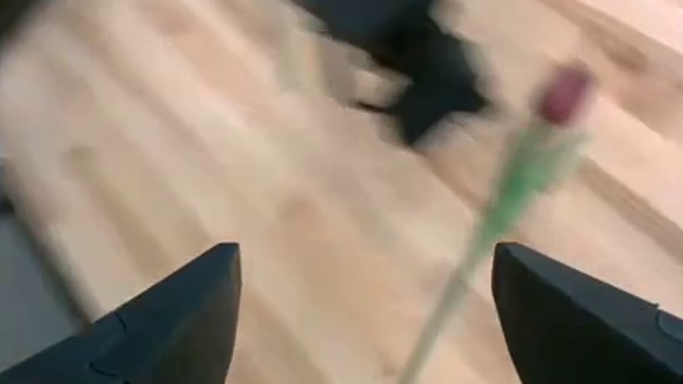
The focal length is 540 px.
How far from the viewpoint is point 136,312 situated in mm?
73

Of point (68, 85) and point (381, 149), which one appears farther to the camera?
point (68, 85)

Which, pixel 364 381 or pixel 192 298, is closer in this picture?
pixel 192 298

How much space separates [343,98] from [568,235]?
0.722 ft

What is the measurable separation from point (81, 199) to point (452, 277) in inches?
15.26

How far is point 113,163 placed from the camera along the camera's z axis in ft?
1.82

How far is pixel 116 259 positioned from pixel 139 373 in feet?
1.68

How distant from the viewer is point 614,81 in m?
0.42

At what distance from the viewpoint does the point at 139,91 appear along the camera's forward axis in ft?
1.84

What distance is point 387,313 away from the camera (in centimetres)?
43.5

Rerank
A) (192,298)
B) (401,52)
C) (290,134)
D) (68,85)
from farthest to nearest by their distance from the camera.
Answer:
(68,85)
(290,134)
(401,52)
(192,298)

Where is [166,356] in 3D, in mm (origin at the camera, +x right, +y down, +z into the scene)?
(-21, 20, 65)

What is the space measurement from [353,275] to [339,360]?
0.07 m

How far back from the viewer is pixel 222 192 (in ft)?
1.66

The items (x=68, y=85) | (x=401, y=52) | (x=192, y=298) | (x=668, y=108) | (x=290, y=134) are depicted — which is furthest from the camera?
(x=68, y=85)

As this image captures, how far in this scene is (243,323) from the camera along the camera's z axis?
18.60 inches

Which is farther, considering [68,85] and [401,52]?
[68,85]

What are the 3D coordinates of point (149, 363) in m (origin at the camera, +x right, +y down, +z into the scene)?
(-0.022, 0.019, 0.061)

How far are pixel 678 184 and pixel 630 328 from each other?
1.236ft

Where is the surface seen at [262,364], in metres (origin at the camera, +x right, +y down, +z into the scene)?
(-0.068, 0.147, 0.460)

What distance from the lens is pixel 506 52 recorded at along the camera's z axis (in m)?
0.45

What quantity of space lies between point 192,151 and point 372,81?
0.19 m

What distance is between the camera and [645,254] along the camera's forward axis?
1.267ft
